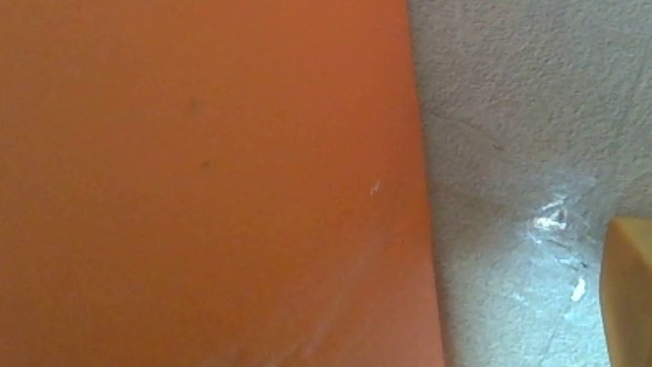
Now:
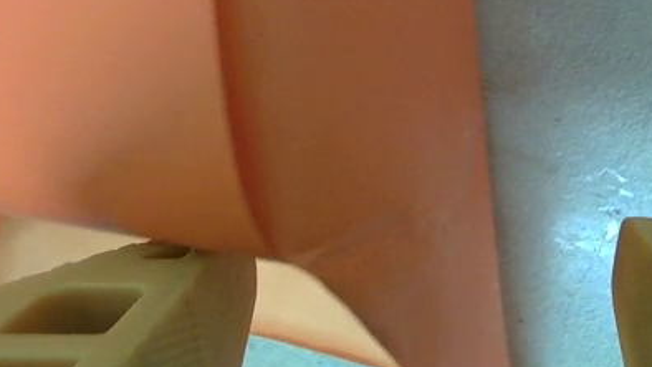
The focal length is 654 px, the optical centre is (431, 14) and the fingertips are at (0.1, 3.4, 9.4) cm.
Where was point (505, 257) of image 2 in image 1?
[448, 324]
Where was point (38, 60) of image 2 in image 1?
out of view
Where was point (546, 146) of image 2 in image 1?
[488, 182]
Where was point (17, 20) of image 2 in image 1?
out of view
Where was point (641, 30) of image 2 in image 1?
[601, 26]
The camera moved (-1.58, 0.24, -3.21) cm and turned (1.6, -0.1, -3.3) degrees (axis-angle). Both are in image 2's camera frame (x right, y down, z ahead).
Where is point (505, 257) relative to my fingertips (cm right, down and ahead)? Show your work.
Same point in image 1: (448, 324)
Lens distortion: small
With the camera's turn undone = (448, 324) rotated by (-1.6, 0.1, 3.3) degrees = (431, 347)
Disparity in y = 347 - 257 = 90 px
Pixels from centre = 347 - 14 = 333 px
Depth = (focal length · move down - pixels from centre · move ahead) / disparity = (654 · 0.24 - 333 · (-3.21)) / 90 = (156.96 - (-1068.93)) / 90 = 1225.89 / 90 = 13.6 cm
Right of the camera = (x - centre x) · depth / focal length = (505 - 431) · 13.6 / 654 = 1.5 cm
Down from the camera = (y - centre y) · depth / focal length = (257 - 14) · 13.6 / 654 = 5.1 cm
Offset = (right, down, depth) - fingertips = (1.5, 5.1, 13.6) - (0.1, 3.4, 9.4) = (1.4, 1.7, 4.2) cm
Would closing now pinch that exact spot? no
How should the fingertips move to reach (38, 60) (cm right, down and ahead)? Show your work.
Same point in image 1: out of view, so can't triangulate
Depth ≈ 8.0 cm
Right of the camera = (x - centre x) · depth / focal length = (38 - 431) · 8.0 / 654 = -4.8 cm
Down from the camera = (y - centre y) · depth / focal length = (60 - 14) · 8.0 / 654 = 0.6 cm
Offset = (right, down, depth) - fingertips = (-4.8, 0.6, 8.0) - (0.1, 3.4, 9.4) = (-4.9, -2.8, -1.4) cm
Would closing now pinch that exact spot? no
